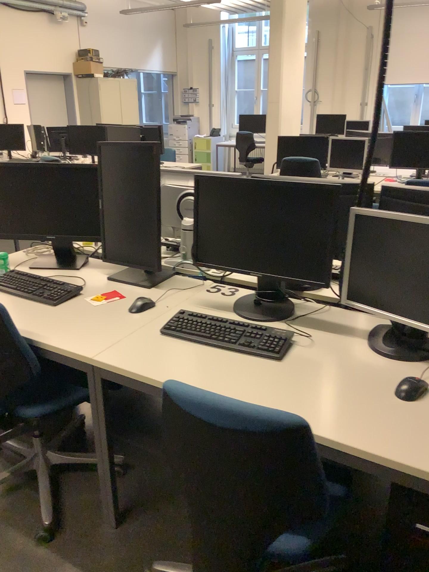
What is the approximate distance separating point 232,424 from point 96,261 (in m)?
1.63

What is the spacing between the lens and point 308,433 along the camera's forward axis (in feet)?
3.24

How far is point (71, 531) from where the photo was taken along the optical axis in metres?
1.77

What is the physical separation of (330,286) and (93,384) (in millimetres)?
972

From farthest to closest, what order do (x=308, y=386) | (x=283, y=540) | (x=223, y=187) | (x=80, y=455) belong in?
(x=80, y=455) > (x=223, y=187) > (x=308, y=386) > (x=283, y=540)

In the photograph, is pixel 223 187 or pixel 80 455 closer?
pixel 223 187

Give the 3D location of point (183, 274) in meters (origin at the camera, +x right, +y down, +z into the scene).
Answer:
(-0.15, -0.02, 2.28)

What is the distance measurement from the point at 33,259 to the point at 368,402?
6.06 feet

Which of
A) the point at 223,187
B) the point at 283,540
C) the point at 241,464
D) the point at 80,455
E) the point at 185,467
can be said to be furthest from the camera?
the point at 80,455

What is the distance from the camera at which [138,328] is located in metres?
1.75

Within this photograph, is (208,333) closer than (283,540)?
No

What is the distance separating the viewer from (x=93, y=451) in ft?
6.23

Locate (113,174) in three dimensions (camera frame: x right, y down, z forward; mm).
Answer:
(-447, -473, 2135)

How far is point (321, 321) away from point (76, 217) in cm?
130

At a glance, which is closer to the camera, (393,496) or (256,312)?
(393,496)

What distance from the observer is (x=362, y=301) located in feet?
5.40

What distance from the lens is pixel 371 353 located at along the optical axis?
1.56 meters

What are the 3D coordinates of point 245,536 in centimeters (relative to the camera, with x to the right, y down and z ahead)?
(7, 58, 108)

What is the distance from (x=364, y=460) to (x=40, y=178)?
6.24ft

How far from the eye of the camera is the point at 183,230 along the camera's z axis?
8.18 ft

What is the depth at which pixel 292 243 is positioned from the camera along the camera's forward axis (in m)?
1.71

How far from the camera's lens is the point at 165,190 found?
2.43 metres

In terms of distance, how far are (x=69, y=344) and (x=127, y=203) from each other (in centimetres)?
75
